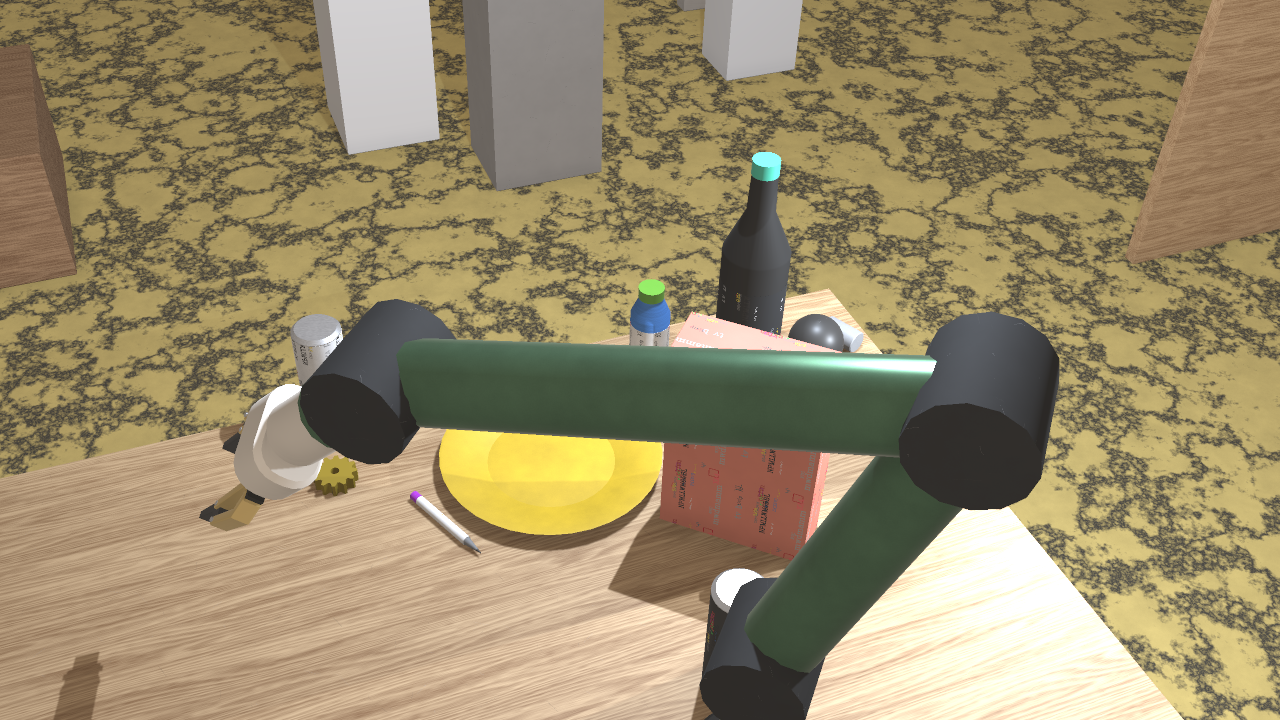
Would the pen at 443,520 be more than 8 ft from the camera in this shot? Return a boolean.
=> False
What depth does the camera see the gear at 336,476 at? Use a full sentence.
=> The z-distance from the camera to the gear at 336,476 is 4.5 ft.
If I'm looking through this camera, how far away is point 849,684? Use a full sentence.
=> Along the camera's viewing axis, point 849,684 is 4.0 ft out.
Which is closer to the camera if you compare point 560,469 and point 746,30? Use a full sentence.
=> Between point 560,469 and point 746,30, the one closer to the camera is point 560,469.
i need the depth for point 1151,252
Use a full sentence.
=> From the lens, point 1151,252 is about 10.1 ft away.
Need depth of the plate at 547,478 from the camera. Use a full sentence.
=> As far as I can tell, the plate at 547,478 is 4.6 ft from the camera.
